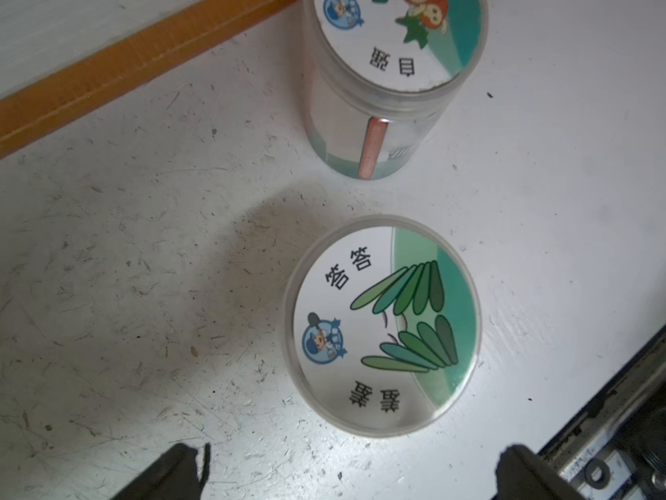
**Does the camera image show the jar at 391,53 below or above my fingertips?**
The jar at 391,53 appears above the fingertips in the camera image.

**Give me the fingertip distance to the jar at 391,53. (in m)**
0.146 m from the fingertips.

